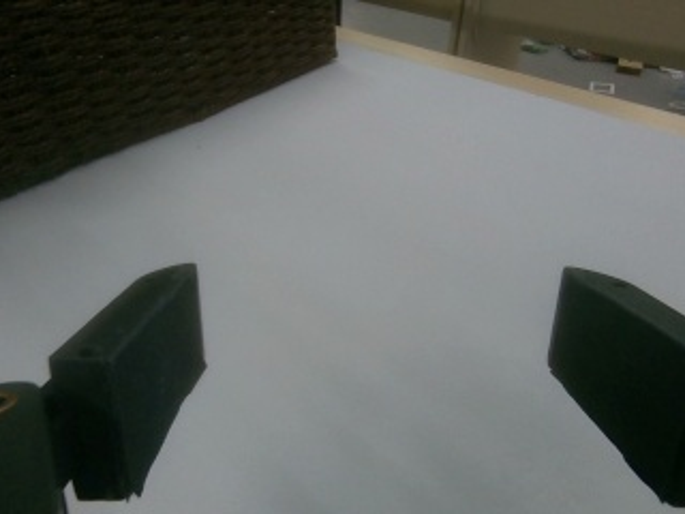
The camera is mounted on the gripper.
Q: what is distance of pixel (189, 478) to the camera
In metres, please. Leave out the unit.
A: 0.176
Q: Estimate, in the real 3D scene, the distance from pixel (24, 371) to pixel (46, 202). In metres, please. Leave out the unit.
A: 0.145
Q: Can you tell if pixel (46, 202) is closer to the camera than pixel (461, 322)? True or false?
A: false
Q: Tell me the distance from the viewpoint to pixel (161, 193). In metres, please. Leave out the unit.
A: 0.318
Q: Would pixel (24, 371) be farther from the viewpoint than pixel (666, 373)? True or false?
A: true
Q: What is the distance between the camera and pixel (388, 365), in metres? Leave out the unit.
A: 0.215
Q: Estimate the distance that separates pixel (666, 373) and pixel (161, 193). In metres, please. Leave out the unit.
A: 0.308
